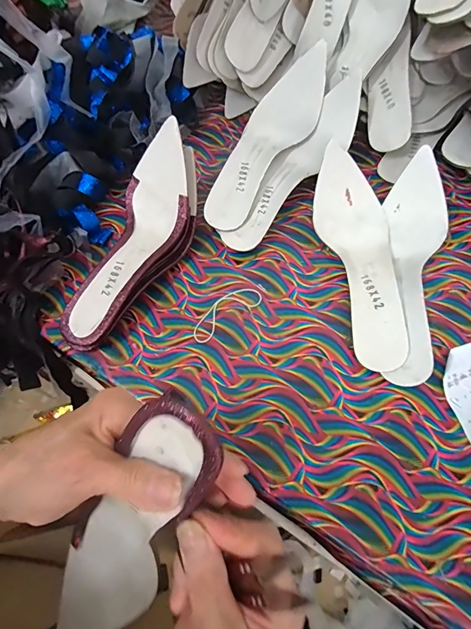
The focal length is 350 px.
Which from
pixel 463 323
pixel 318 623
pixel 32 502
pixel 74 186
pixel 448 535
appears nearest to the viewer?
pixel 32 502

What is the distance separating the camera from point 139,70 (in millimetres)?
464

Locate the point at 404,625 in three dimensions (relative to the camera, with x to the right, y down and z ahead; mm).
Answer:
(370, 680, 772)

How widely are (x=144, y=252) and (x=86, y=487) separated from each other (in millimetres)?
266

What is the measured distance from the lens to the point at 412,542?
1.007 ft

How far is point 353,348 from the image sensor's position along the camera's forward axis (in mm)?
380

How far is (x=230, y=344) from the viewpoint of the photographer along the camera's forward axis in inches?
15.29

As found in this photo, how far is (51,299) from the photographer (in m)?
0.416

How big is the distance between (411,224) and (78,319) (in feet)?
1.288

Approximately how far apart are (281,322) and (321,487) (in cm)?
17.0

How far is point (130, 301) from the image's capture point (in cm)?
38.5

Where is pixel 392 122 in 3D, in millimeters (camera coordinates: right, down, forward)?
(209, -255, 469)

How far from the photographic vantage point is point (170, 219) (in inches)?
15.93

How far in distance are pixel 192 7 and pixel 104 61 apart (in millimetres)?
167

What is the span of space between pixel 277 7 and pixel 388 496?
59.6 centimetres

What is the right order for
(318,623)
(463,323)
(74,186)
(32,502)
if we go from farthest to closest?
(318,623) > (74,186) > (463,323) > (32,502)

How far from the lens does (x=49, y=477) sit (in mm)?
186

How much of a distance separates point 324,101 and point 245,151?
0.121m

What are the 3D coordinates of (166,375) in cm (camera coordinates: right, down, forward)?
(-7.3, 6.5, 37.4)

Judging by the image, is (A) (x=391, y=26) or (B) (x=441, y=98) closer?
(A) (x=391, y=26)

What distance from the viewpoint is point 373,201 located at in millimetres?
421

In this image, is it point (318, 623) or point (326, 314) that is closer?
point (326, 314)
